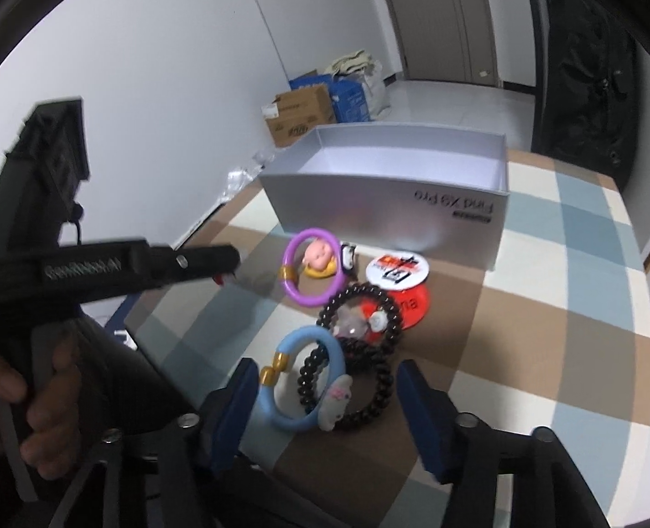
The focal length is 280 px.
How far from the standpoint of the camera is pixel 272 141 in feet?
4.028

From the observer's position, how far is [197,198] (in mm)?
1020

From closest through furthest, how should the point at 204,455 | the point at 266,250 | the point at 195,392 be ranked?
the point at 204,455
the point at 195,392
the point at 266,250

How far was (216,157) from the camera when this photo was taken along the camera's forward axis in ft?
3.395

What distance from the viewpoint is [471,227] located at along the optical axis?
15.2 cm

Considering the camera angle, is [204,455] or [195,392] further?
[195,392]

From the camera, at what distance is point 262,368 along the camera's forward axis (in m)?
0.154

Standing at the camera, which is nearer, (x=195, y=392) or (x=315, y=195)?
(x=195, y=392)

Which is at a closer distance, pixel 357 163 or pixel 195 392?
pixel 195 392

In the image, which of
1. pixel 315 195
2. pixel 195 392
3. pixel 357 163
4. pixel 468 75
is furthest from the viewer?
pixel 468 75

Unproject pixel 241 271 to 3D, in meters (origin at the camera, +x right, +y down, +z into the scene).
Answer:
(-0.071, 0.006, 0.233)

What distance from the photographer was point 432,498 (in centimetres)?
8.9

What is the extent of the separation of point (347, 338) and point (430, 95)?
6.866ft

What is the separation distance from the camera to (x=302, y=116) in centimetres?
104.6

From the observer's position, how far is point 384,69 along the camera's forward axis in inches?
75.74

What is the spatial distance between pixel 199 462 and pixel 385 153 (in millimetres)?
263

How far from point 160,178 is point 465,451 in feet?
3.589

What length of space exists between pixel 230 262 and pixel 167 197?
0.957 metres

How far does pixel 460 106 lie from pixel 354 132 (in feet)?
5.494

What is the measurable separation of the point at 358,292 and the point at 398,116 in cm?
162.7

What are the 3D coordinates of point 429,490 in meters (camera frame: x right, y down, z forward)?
(0.049, 0.103, 0.092)

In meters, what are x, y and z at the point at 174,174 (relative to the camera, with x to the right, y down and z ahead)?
(-0.558, -0.347, 0.910)

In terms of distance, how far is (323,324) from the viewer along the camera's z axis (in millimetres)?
163
